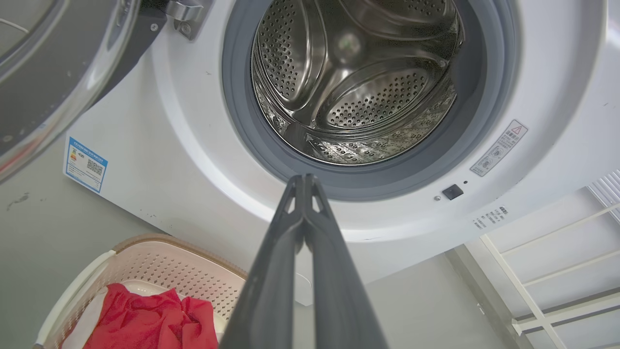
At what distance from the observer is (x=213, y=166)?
389 millimetres

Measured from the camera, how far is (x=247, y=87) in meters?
0.330

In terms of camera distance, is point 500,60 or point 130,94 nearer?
point 500,60

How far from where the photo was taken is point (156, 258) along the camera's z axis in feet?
1.294

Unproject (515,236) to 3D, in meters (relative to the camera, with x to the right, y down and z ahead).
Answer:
(1.457, 0.483, 1.630)

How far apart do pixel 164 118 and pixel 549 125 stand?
492mm

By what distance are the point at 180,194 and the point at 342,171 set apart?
288 mm

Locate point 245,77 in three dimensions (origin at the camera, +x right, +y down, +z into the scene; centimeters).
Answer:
(-8.2, -11.9, 31.0)

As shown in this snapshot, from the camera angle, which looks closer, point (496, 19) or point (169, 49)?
point (496, 19)

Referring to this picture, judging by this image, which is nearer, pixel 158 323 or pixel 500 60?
pixel 500 60

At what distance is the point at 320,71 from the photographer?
2.153 feet

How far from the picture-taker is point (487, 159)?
321 mm

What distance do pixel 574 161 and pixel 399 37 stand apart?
1.470ft

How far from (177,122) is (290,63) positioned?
16.44 inches

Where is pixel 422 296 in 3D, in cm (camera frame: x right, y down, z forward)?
(51.3, 57.9, 105.7)

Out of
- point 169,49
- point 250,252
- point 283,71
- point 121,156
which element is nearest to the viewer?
point 169,49

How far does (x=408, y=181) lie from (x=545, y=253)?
1953 mm

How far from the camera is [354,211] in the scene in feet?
1.352

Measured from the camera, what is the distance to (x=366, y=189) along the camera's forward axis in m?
0.379

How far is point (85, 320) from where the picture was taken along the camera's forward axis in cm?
31.3

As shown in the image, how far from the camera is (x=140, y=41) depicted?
0.223 metres

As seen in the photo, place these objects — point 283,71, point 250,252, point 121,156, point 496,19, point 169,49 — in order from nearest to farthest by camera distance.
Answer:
point 496,19, point 169,49, point 121,156, point 250,252, point 283,71

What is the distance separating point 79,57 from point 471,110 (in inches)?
14.68
